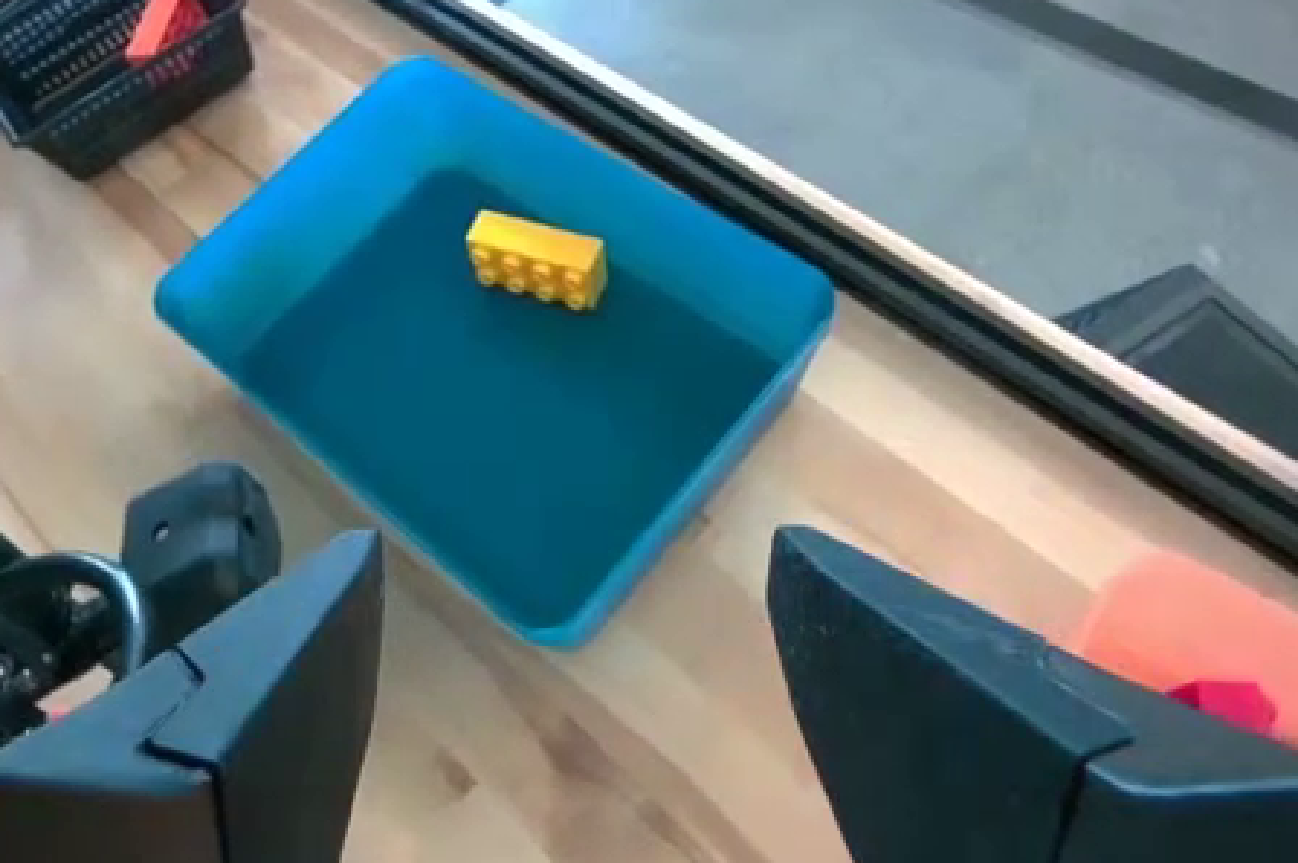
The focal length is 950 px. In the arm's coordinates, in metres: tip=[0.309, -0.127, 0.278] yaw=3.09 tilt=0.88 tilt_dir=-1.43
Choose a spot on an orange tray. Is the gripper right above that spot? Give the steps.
Orange tray: at (1284, 632)
Going straight down, the gripper lands at: (708, 828)
Error right in the image ≈ 0.189 m
Error up in the image ≈ 0.050 m
Image right, in the arm's axes = (cos(yaw), sin(yaw)) = (cos(3.09), sin(3.09)) = (-0.999, 0.052)
Image up, in the arm's axes = (-sin(yaw), cos(yaw)) = (-0.052, -0.999)
Move = error right × image right + error up × image up = 0.189 × (-0.999, 0.052) + 0.050 × (-0.052, -0.999) = (-0.191, -0.040) m
Goal = tip + move = (0.309, -0.127) + (-0.191, -0.040) = (0.118, -0.167) m
Length of the move = √((-0.191)² + (-0.040)²) = 0.195 m
Lined up (within 0.02 m)? 0.195 ≥ 0.02, so no
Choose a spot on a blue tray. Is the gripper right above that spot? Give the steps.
Blue tray: at (491, 398)
Going straight down, the gripper lands at: (708, 828)
Error right in the image ≈ -0.084 m
Error up in the image ≈ 0.192 m
Image right, in the arm's axes = (cos(yaw), sin(yaw)) = (cos(3.09), sin(3.09)) = (-0.999, 0.052)
Image up, in the arm's axes = (-sin(yaw), cos(yaw)) = (-0.052, -0.999)
Move = error right × image right + error up × image up = -0.084 × (-0.999, 0.052) + 0.192 × (-0.052, -0.999) = (0.074, -0.196) m
Goal = tip + move = (0.309, -0.127) + (0.074, -0.196) = (0.383, -0.323) m
Length of the move = √(0.074² + (-0.196)²) = 0.210 m
Lined up (within 0.02 m)? 0.210 ≥ 0.02, so no
